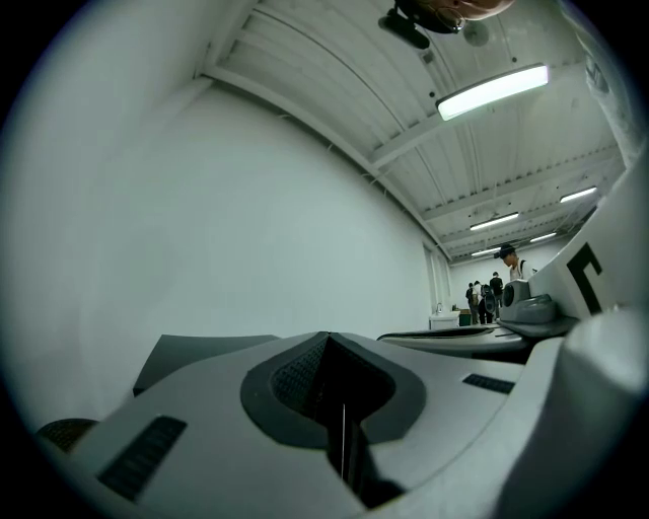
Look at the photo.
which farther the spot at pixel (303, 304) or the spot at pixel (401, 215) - The spot at pixel (401, 215).
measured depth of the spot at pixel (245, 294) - 70.2 centimeters.
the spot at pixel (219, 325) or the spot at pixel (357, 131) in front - The spot at pixel (219, 325).
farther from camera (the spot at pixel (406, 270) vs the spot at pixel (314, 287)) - The spot at pixel (406, 270).
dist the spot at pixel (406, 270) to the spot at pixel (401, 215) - 95.0 centimeters.
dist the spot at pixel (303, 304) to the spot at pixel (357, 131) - 184.0 centimeters.
